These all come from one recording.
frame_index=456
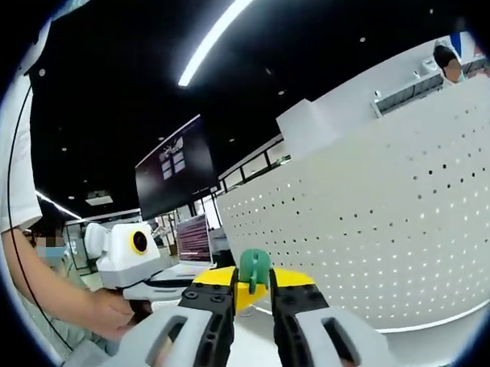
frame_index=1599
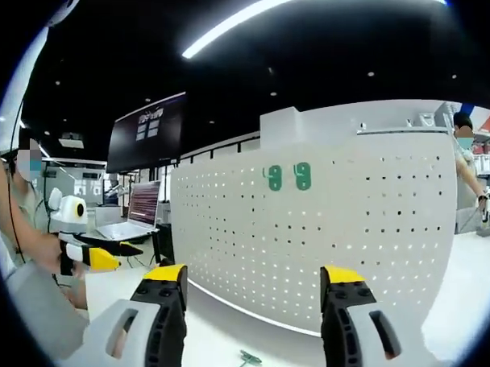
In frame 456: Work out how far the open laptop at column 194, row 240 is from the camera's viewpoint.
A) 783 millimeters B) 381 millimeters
A
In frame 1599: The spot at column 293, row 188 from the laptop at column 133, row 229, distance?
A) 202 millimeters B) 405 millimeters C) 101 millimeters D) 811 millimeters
D
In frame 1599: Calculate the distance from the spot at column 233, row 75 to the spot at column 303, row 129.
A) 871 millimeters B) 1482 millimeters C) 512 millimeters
B
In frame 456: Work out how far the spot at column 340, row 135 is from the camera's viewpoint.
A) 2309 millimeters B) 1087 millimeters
A
